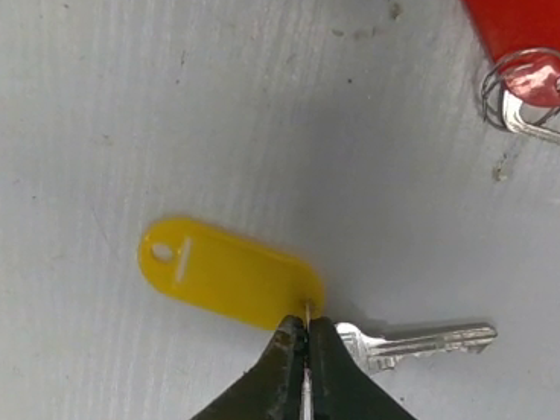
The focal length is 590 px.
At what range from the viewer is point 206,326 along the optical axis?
159 mm

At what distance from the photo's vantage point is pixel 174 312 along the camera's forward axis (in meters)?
0.159

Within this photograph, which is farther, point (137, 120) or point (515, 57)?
point (137, 120)

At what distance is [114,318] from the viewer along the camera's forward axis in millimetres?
163

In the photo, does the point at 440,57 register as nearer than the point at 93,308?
Yes

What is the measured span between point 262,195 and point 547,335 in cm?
8.0

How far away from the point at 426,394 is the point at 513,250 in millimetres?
47

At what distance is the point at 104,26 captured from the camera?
5.44 inches

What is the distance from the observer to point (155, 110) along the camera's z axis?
0.142 meters

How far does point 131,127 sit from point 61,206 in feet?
0.096

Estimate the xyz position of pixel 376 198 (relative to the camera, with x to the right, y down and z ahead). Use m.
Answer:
(0.023, -0.003, 0.141)

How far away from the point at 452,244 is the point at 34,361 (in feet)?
0.401

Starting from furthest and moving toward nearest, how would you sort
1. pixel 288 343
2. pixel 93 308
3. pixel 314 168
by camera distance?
pixel 93 308 → pixel 314 168 → pixel 288 343

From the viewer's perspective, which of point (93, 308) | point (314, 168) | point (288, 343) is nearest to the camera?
point (288, 343)

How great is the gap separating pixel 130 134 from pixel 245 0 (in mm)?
41

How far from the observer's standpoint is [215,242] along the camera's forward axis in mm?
150

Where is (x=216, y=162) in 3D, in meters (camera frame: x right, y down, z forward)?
(-0.015, -0.011, 0.144)

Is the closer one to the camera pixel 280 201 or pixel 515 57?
pixel 515 57

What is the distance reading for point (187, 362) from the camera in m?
0.164

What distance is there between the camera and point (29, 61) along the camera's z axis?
14.3cm

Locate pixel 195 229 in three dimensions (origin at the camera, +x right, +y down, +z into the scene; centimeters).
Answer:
(-2.1, 0.5, 15.0)

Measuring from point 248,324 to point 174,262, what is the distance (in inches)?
1.01

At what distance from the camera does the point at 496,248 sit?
140 mm
